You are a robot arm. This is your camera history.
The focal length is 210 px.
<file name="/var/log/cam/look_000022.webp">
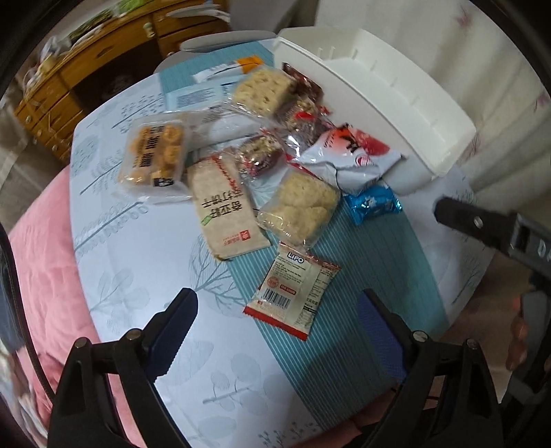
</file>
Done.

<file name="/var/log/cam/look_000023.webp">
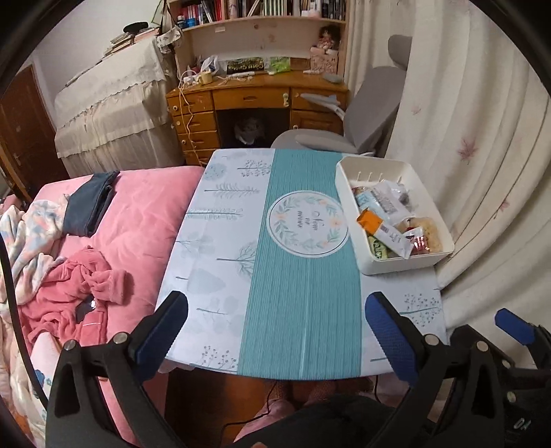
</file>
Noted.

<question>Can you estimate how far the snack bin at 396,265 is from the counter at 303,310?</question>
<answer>The snack bin at 396,265 lies at a distance from the counter at 303,310 of about 21.5cm.</answer>
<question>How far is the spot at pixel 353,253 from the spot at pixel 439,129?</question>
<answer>Measured point to point, the spot at pixel 353,253 and the spot at pixel 439,129 are 42.1cm apart.</answer>
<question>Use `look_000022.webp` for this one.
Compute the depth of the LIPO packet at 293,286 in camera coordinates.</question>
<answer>The LIPO packet at 293,286 appears at a camera distance of 20.4cm.</answer>
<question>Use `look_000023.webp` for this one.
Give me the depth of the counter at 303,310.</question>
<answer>The distance from the camera to the counter at 303,310 comes out to 39.6cm.</answer>
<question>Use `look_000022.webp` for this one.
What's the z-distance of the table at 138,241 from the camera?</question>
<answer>The table at 138,241 sits 21.6cm from the camera.</answer>
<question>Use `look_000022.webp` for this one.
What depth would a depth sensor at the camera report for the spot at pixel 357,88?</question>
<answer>The spot at pixel 357,88 appears at a camera distance of 18.9cm.</answer>
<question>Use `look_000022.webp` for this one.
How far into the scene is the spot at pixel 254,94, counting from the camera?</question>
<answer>The z-distance from the camera to the spot at pixel 254,94 is 21.9cm.</answer>
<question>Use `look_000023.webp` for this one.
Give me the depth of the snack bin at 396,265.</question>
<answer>The distance from the camera to the snack bin at 396,265 comes out to 38.8cm.</answer>
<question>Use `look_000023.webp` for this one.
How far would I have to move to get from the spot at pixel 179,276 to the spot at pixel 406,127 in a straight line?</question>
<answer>Between the spot at pixel 179,276 and the spot at pixel 406,127, the distance is 79.3cm.</answer>
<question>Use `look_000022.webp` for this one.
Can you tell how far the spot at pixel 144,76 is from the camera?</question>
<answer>The estimated depth of the spot at pixel 144,76 from the camera is 94.8cm.</answer>
